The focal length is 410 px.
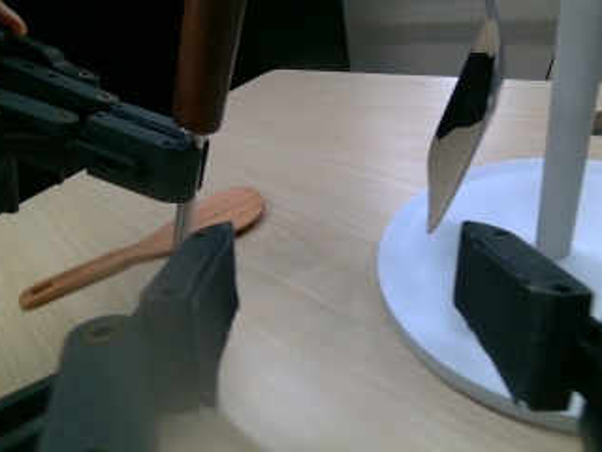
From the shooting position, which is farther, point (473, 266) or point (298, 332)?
point (298, 332)

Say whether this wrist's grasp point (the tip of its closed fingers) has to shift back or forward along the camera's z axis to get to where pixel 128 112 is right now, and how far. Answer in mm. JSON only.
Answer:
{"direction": "forward", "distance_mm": 43}

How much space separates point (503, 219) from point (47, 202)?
0.526 metres

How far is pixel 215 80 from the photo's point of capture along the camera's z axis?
13.4 centimetres

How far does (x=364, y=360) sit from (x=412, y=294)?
0.156ft

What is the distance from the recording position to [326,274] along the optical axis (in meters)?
0.286

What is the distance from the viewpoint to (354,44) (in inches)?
68.05

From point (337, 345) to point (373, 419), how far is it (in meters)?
0.048

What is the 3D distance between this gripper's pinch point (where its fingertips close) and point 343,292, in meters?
0.161

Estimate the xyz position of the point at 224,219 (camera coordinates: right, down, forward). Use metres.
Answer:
(-0.067, -0.006, 0.364)

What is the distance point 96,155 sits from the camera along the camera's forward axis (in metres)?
0.144

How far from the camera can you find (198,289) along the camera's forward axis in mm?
73

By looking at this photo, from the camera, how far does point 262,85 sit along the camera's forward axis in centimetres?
68.5

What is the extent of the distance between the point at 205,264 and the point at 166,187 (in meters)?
0.078

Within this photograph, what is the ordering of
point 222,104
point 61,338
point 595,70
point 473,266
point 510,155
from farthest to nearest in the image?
1. point 510,155
2. point 61,338
3. point 595,70
4. point 222,104
5. point 473,266

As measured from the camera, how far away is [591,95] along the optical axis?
0.567 feet

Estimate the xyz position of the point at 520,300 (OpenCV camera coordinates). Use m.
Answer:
(0.039, 0.013, 0.072)

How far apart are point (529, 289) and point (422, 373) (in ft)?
0.514

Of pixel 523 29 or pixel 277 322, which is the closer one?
pixel 277 322

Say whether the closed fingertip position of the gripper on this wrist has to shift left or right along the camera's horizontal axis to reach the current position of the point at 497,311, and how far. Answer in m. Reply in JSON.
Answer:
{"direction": "right", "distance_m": 0.027}

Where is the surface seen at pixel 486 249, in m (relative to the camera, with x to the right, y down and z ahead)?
(0.039, 0.005, 0.084)

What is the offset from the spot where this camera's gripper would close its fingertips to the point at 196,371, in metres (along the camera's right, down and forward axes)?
(-0.030, 0.019, -0.040)

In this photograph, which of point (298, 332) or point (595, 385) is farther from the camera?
point (298, 332)

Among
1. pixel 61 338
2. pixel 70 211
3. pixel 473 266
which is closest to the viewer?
pixel 473 266

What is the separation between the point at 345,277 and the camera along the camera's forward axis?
278mm

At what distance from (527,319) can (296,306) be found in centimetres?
20.7

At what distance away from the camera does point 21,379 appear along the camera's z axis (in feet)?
0.935
